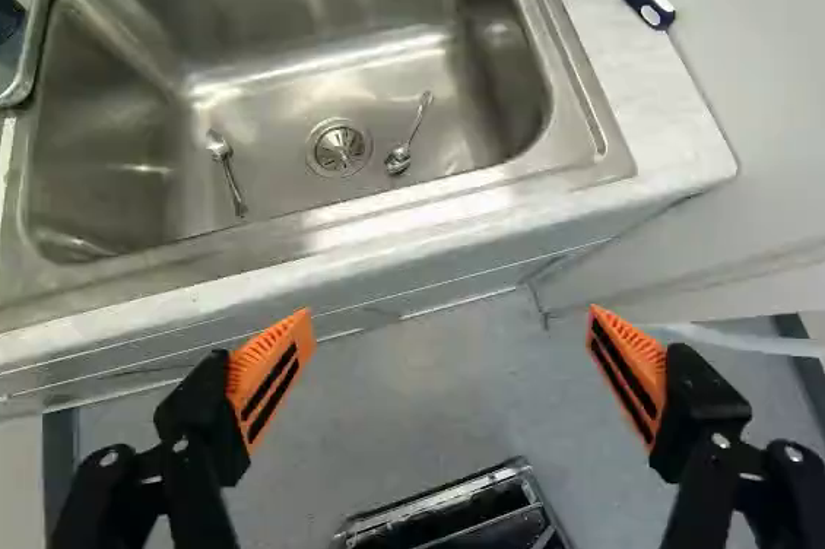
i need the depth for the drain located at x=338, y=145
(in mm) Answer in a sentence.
Seen from the camera, the drain located at x=338, y=145 lies at a depth of 571 mm.
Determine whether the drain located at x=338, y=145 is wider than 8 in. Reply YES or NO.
NO
